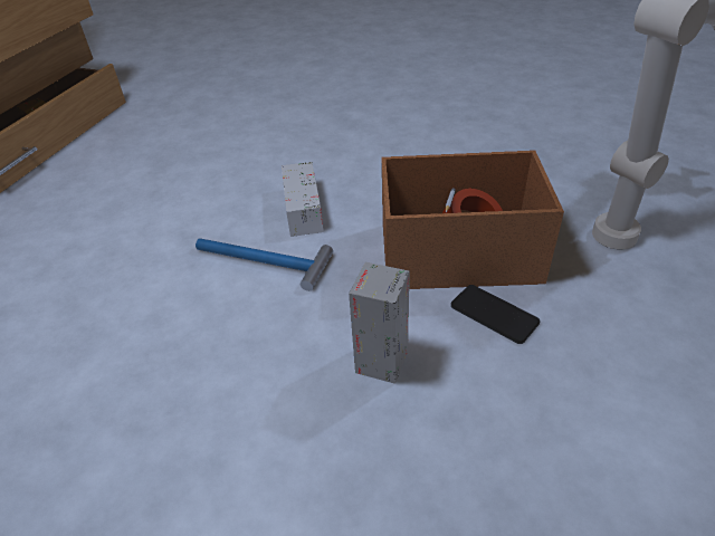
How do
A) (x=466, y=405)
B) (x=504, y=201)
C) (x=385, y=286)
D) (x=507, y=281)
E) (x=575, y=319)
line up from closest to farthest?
(x=385, y=286)
(x=466, y=405)
(x=575, y=319)
(x=507, y=281)
(x=504, y=201)

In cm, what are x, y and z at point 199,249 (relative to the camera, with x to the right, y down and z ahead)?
(-33.0, -3.8, 116.2)

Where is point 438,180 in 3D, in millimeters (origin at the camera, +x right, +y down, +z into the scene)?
(163, -176, 1121)

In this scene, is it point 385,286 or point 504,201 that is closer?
point 385,286

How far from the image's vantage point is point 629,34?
1940 millimetres

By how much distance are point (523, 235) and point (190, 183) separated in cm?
81.6

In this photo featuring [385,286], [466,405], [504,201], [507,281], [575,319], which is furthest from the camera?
[504,201]

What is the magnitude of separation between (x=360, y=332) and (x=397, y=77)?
3.819 ft

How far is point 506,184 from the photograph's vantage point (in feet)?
3.705

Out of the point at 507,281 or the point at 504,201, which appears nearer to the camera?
the point at 507,281

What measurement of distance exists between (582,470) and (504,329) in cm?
26.2

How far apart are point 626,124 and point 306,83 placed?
37.12 inches

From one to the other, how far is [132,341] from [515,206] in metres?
0.796

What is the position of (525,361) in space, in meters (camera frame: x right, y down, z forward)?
(0.278, 0.154, 0.921)

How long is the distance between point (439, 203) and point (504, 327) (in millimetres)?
318

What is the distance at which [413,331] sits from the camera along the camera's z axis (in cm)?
98.1

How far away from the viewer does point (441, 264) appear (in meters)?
1.016

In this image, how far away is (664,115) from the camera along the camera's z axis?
0.927m

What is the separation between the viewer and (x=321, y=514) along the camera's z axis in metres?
0.749

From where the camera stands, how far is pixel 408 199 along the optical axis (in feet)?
3.779

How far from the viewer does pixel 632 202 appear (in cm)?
105.5

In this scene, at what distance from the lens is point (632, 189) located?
1036mm
